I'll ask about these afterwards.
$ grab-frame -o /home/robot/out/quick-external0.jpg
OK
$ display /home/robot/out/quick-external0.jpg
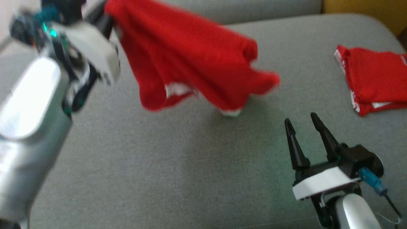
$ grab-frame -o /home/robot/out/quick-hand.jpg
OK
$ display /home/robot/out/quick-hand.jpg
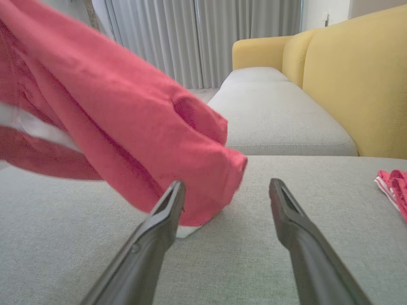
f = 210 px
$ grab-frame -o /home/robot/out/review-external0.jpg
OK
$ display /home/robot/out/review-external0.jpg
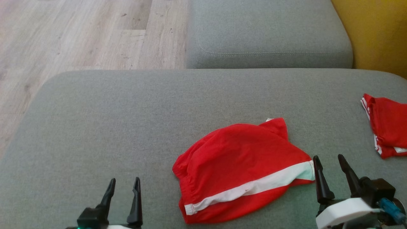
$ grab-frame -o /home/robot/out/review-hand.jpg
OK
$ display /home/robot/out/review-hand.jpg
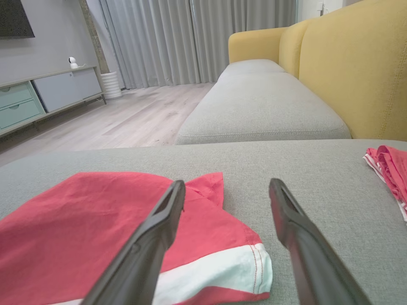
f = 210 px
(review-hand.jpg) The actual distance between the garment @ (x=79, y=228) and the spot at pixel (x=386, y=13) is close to 77 centimetres.
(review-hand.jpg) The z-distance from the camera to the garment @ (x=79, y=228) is 22 centimetres.
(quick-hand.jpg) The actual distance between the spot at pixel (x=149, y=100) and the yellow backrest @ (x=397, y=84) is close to 57 centimetres.
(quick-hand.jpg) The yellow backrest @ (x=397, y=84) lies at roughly 44 centimetres from the camera.
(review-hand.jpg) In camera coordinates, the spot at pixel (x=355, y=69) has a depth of 61 centimetres.
